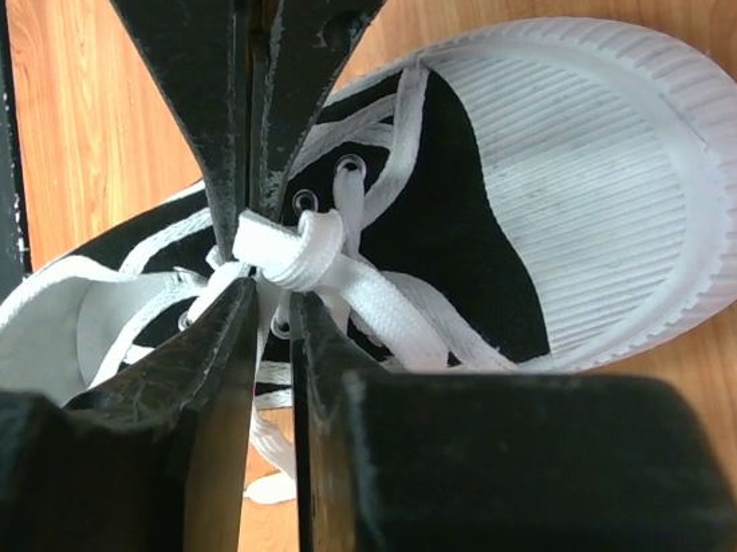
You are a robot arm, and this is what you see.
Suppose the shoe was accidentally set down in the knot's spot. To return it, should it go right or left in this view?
right
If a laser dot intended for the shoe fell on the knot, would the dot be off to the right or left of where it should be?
left
